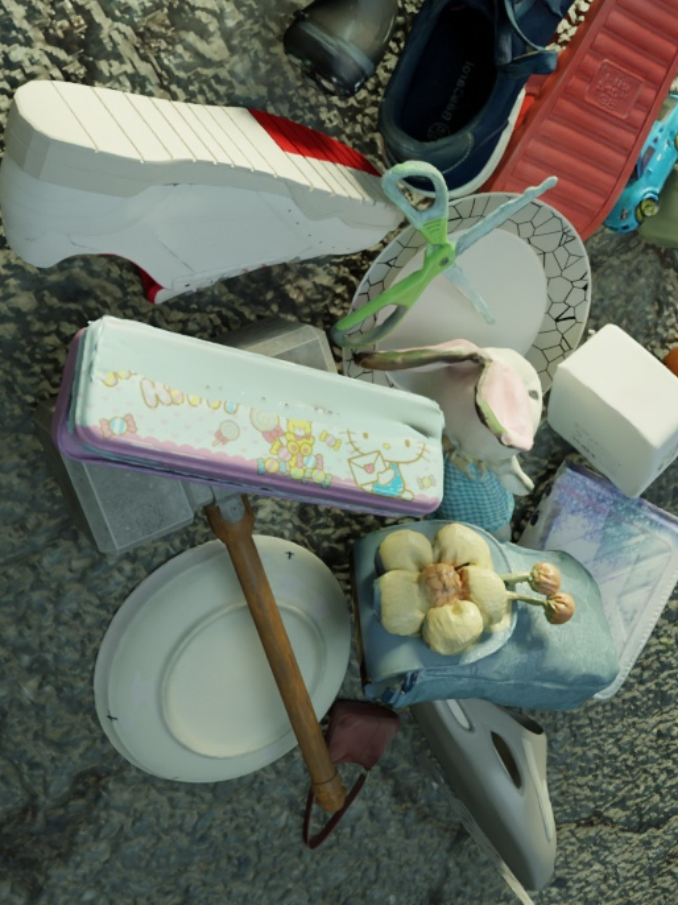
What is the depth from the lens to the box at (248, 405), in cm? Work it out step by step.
Edge pixels: (61, 383), (443, 460)
Physical size parallel to the image plane ~ 21.3 cm
Size in the image = sqrt((443 - 61)**2 + (460 - 383)**2) = 390 px
Focal length ~ 1210 px
Depth = focal length * physical size / size in the image = 1210 * 21.3 / 390 = 66.1 cm
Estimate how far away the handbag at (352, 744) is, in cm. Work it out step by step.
Edge pixels: (390, 708), (304, 844)
Physical size parallel to the image plane ~ 11.9 cm
Size in the image = sqrt((390 - 304)**2 + (844 - 708)**2) = 161 px
Depth = focal length * physical size / size in the image = 1210 * 11.9 / 161 = 89.4 cm
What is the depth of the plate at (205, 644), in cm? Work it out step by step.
Edge pixels: (96, 656), (350, 655)
Physical size parallel to the image plane ~ 17.0 cm
Size in the image = sqrt((350 - 96)**2 + (656 - 655)**2) = 254 px
Depth = focal length * physical size / size in the image = 1210 * 17.0 / 254 = 81.0 cm
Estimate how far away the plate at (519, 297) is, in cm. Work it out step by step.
Edge pixels: (367, 267), (584, 336)
Physical size parallel to the image plane ~ 15.4 cm
Size in the image = sqrt((584 - 367)**2 + (336 - 267)**2) = 228 px
Depth = focal length * physical size / size in the image = 1210 * 15.4 / 228 = 81.7 cm
